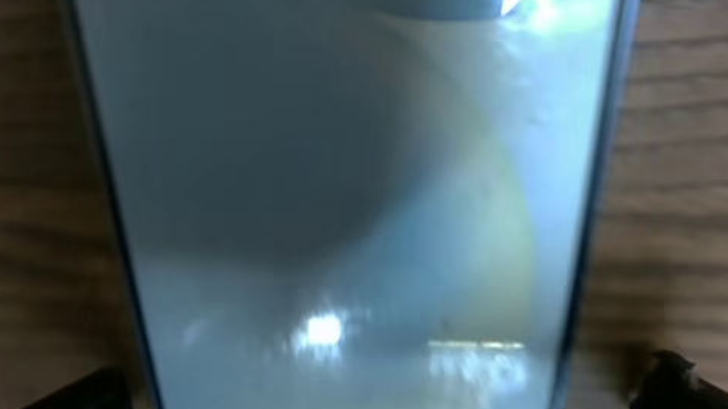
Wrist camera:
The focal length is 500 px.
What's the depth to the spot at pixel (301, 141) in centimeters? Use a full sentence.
The depth of the spot at pixel (301, 141) is 7.8 cm.
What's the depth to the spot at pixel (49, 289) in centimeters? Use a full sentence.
The depth of the spot at pixel (49, 289) is 9.2 cm.
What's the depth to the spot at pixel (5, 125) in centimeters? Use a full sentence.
The depth of the spot at pixel (5, 125) is 8.1 cm.
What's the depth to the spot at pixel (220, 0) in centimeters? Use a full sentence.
The depth of the spot at pixel (220, 0) is 7.1 cm.
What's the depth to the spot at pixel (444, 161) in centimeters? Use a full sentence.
The depth of the spot at pixel (444, 161) is 7.8 cm.
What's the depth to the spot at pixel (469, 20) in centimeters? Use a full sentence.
The depth of the spot at pixel (469, 20) is 7.1 cm.
